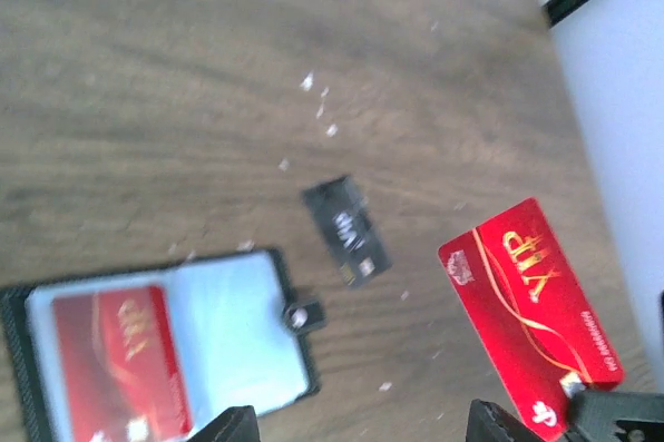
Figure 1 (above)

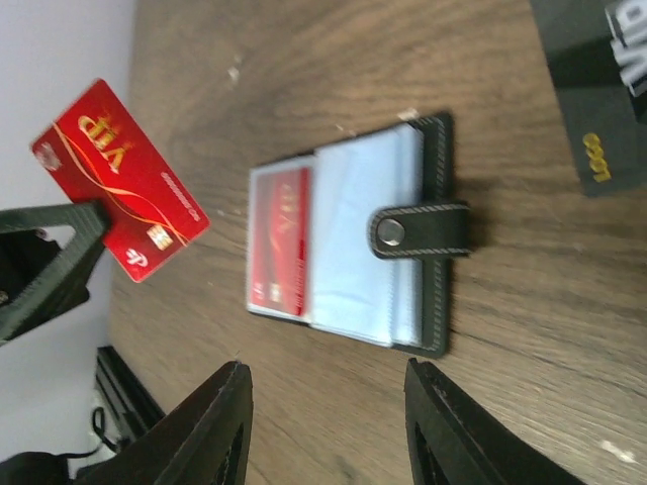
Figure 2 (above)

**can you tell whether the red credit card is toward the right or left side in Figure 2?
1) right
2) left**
2

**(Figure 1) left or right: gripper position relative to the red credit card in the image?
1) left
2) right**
1

